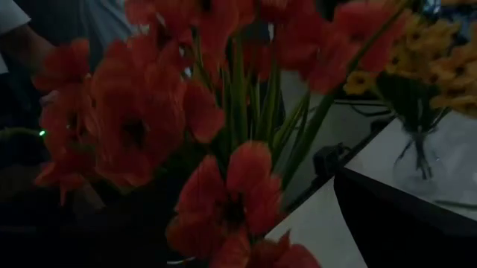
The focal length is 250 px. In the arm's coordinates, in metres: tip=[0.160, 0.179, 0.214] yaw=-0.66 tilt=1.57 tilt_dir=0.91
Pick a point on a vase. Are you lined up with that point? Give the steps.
Vase: at (419, 172)
Where the gripper would land if lowered straight down: (263, 176)
Error right in the image ≈ 0.226 m
Error up in the image ≈ 0.247 m
Image right, in the arm's axes = (cos(yaw), sin(yaw)) = (cos(-0.66), sin(-0.66)) = (0.790, -0.613)
Image up, in the arm's axes = (-sin(yaw), cos(yaw)) = (0.613, 0.790)
Move = error right × image right + error up × image up = 0.226 × (0.790, -0.613) + 0.247 × (0.613, 0.790) = (0.330, 0.057) m
Goal = tip + move = (0.160, 0.179) + (0.330, 0.057) = (0.490, 0.236) m
Length of the move = √(0.330² + 0.057²) = 0.335 m
Lined up (within 0.02 m)? 0.335 ≥ 0.02, so no
